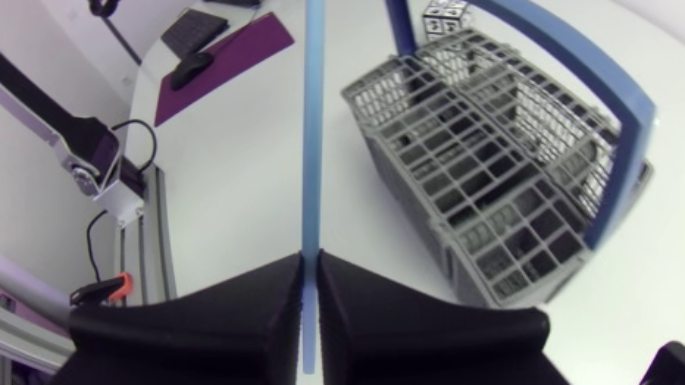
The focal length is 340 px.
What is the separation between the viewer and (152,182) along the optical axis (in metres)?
0.45

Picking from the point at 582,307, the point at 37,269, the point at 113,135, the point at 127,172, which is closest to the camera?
the point at 582,307

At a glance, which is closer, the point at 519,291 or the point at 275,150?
the point at 519,291

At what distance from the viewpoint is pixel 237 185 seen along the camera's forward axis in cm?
43.4

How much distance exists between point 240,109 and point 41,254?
1.46 metres

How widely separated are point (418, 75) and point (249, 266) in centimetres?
26.2

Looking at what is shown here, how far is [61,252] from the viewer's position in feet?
4.08

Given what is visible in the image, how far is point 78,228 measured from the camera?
1.45m

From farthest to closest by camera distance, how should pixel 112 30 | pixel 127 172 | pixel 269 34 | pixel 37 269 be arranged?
pixel 112 30 > pixel 37 269 > pixel 269 34 > pixel 127 172

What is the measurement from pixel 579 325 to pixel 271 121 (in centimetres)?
46.9

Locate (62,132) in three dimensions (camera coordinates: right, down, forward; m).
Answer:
(-0.354, -0.071, 0.310)

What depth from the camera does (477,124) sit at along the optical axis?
0.21m

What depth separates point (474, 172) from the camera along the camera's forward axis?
0.19 meters

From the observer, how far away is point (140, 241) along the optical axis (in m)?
0.38

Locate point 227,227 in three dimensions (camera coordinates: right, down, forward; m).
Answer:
(-0.143, 0.044, 0.398)

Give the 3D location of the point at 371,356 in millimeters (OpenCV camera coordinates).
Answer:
(4, 22, 41)

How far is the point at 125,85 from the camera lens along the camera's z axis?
2440 millimetres

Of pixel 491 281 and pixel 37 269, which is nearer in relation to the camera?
pixel 491 281

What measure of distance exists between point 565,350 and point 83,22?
125.56 inches

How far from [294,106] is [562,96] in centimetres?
37.8

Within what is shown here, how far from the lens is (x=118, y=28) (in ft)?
6.60

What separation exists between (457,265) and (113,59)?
310.4 cm

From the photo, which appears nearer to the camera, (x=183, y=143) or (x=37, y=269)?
(x=183, y=143)
